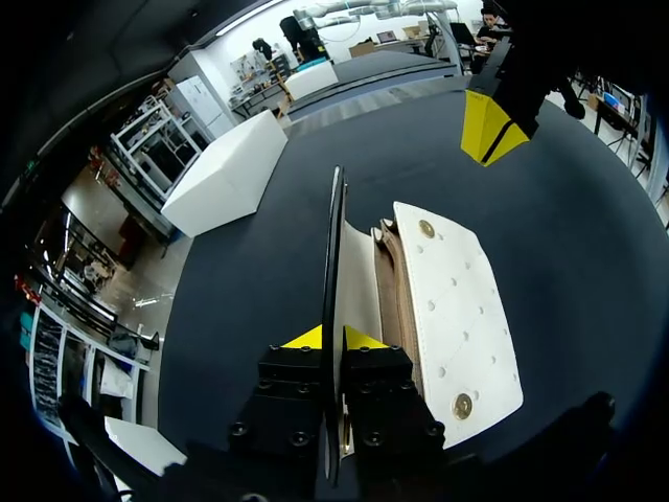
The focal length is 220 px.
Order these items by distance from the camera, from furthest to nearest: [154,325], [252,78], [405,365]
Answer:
[252,78], [154,325], [405,365]

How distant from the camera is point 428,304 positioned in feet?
0.443

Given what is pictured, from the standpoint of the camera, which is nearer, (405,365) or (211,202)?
(405,365)

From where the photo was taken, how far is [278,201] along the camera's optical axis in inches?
20.09

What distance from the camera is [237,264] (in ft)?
1.434

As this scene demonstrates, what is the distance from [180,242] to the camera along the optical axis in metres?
2.826

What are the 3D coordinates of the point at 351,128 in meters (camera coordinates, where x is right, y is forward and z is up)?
(0.054, 0.601, 0.369)

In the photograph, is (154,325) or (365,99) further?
(154,325)

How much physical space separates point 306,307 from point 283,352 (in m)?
0.231

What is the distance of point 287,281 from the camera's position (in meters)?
0.355

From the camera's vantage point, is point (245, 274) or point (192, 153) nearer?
point (245, 274)

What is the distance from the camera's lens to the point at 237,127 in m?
0.677

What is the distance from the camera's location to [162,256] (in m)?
2.856

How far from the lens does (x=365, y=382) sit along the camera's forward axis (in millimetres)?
74

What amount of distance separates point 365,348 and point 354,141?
0.558 meters

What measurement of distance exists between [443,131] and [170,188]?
3522mm

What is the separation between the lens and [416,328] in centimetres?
12.6

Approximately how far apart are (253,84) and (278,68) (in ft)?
2.522

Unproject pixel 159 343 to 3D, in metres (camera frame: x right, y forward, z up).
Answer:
(-2.039, 1.807, -1.098)

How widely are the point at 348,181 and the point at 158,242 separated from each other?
3.684 metres

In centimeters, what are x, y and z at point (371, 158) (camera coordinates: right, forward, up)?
(8.4, 46.3, 20.4)

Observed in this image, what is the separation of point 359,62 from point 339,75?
0.592m

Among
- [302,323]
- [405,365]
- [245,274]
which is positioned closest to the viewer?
[405,365]
